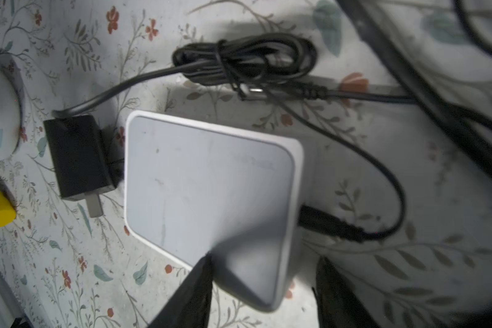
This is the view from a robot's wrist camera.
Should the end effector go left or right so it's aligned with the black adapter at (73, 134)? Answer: left
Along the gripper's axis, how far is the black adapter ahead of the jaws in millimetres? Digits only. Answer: 68
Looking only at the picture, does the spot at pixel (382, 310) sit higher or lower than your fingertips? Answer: lower
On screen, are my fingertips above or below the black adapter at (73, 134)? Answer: below
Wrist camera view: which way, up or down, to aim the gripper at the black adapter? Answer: up
